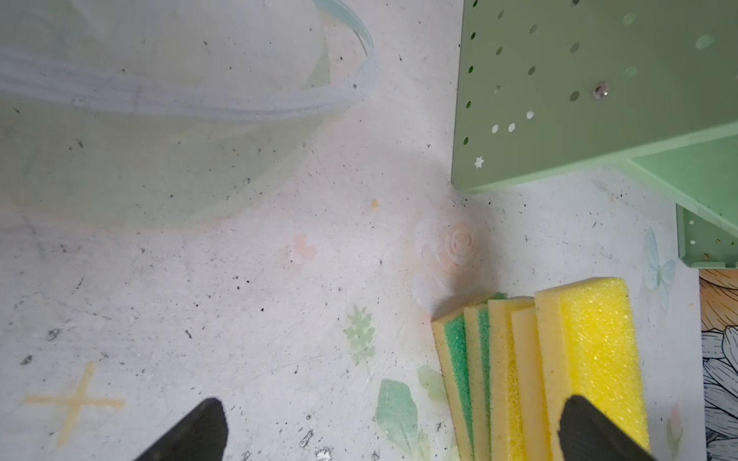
i need the depth for the spot at pixel (255, 53)
1: 212mm
2: 409mm
Answer:
1: 212mm
How far does the spot at pixel (5, 277) lie from the point of view of this shot?
1: 155mm
2: 95mm
Answer:
1: 155mm
Would the spot at pixel (203, 93) be farther from the viewpoint than the spot at pixel (413, 205)?
1: No
2: Yes
Answer:
1: No
